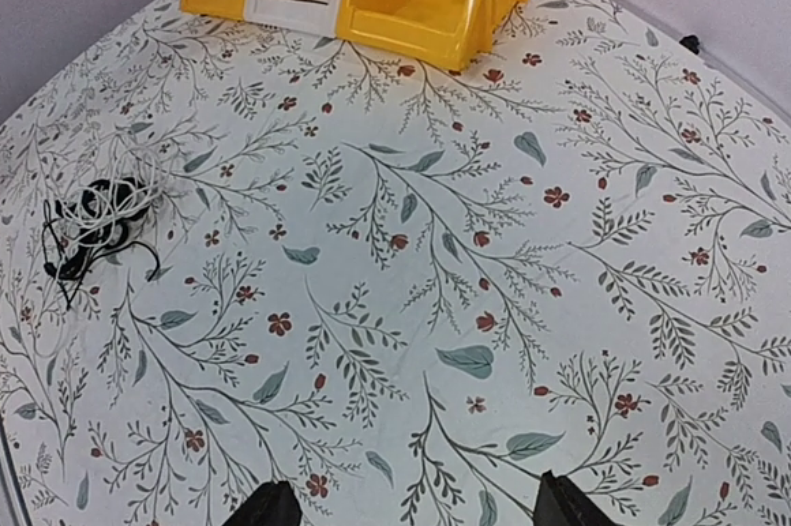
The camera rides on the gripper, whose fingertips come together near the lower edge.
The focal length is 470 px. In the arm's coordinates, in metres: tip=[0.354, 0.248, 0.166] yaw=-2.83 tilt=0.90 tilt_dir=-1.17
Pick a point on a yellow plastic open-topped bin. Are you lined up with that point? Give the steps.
Yellow plastic open-topped bin: at (430, 2)
Spot straight below the gripper: (448, 486)
Gap right in the picture ≈ 0.012 m, after correcting for the viewing angle (in raw pixels, the point is left of the landing spot)
Gap up in the picture ≈ 0.419 m
Picture right, in the arm's axes = (cos(yaw), sin(yaw)) = (cos(-2.83), sin(-2.83)) = (-0.952, -0.307)
Picture up, in the arm's axes = (-sin(yaw), cos(yaw)) = (0.307, -0.952)
Move = gap right × picture right + gap up × picture up = 0.012 × (-0.952, -0.307) + 0.419 × (0.307, -0.952) = (0.117, -0.403) m
Target = tip + move = (0.354, 0.248) + (0.117, -0.403) = (0.471, -0.155) m
Distance to move = √(0.117² + (-0.403)²) = 0.420 m
Lined up (within 0.02 m)? 0.420 ≥ 0.02, so no
